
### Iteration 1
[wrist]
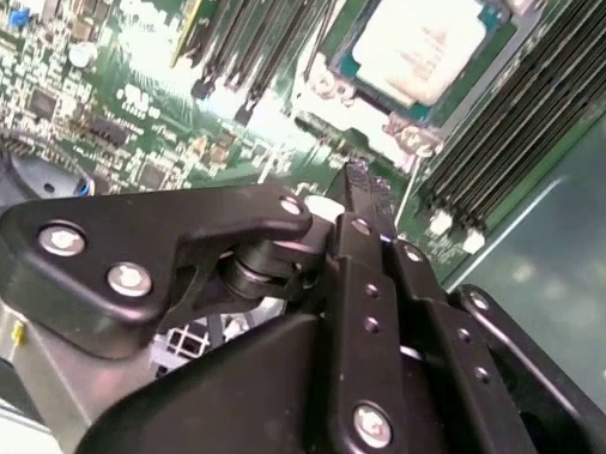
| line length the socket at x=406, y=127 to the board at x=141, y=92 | 5 inches. |
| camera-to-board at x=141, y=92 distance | 9 inches. |

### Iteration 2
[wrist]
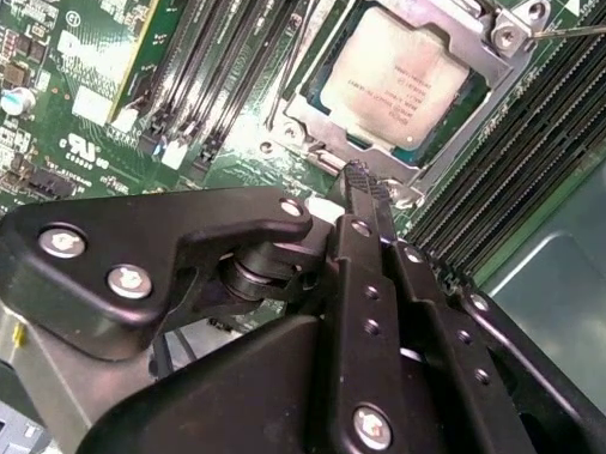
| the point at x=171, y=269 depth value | 3 inches. |
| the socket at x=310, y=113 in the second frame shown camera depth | 7 inches. |
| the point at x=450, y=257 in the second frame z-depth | 8 inches. |
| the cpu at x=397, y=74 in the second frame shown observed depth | 7 inches. |
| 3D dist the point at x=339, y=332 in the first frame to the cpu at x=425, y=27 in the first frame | 6 inches. |
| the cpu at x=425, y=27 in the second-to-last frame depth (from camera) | 7 inches. |
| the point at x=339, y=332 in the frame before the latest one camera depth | 3 inches. |
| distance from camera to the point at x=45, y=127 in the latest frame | 8 inches. |
